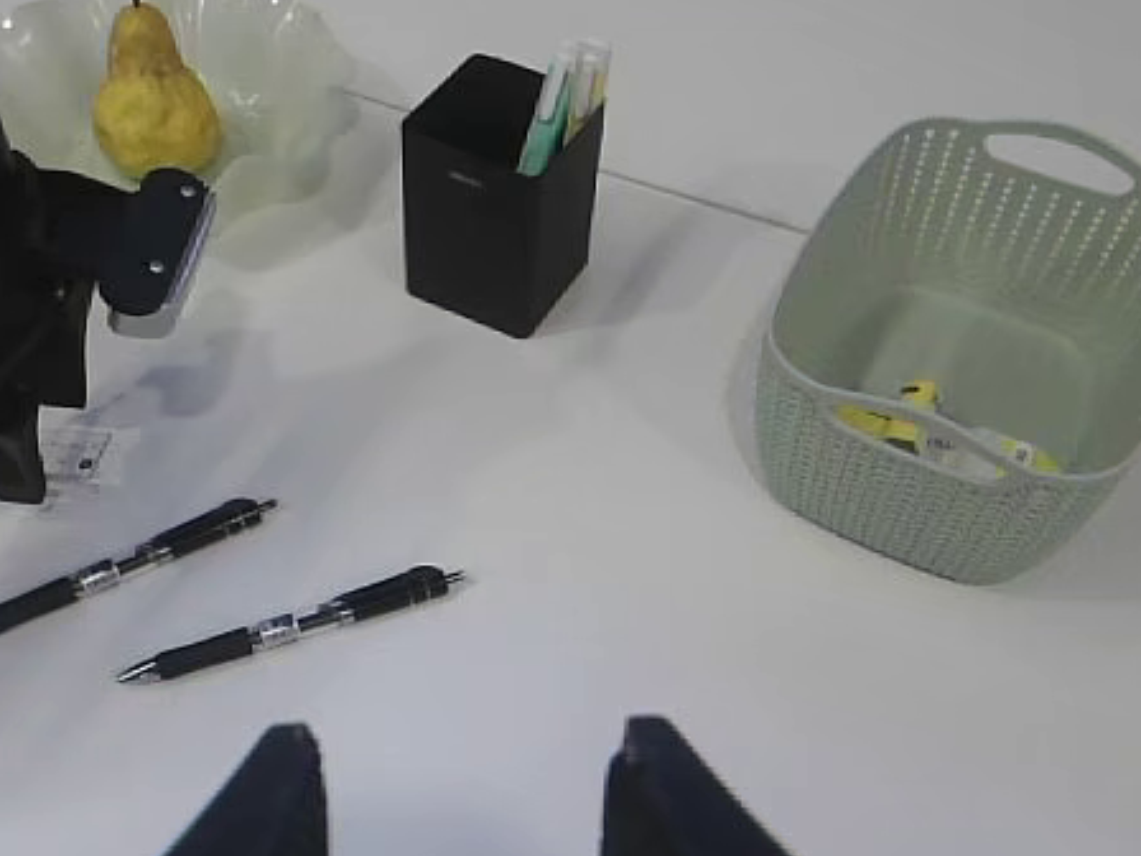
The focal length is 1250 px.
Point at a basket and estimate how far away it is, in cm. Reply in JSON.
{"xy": [971, 273], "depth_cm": 64.1}
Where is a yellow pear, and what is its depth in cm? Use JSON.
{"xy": [151, 108], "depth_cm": 67.2}
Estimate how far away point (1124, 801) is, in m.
0.48
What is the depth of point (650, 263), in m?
0.68
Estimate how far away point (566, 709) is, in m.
0.50
